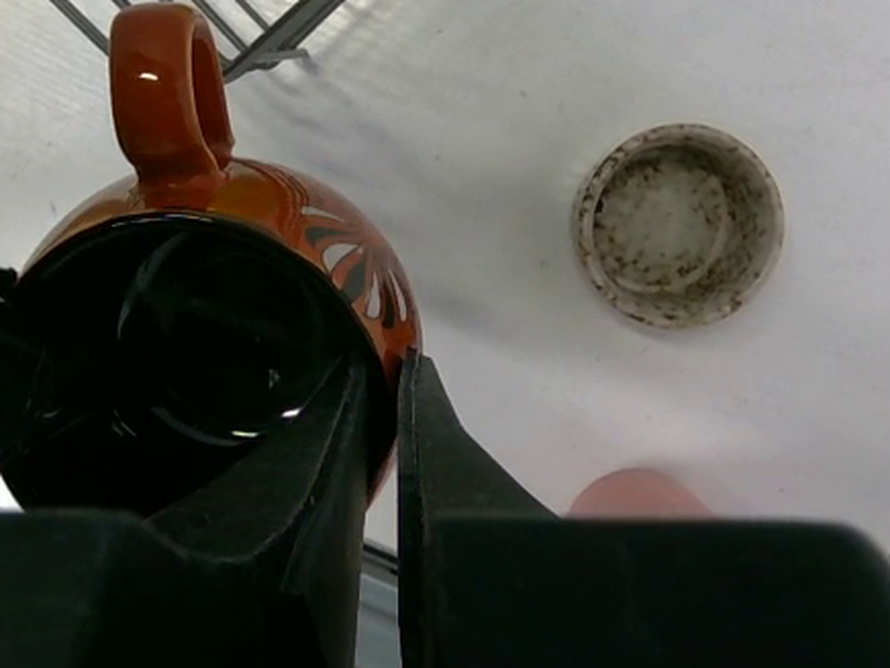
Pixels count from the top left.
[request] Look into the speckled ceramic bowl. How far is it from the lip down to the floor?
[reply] 0.033 meters
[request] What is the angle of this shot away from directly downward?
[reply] 11°
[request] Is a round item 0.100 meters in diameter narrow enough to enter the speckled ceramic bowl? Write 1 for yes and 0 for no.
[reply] 0
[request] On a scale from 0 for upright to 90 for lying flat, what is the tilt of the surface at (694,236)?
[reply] 88°
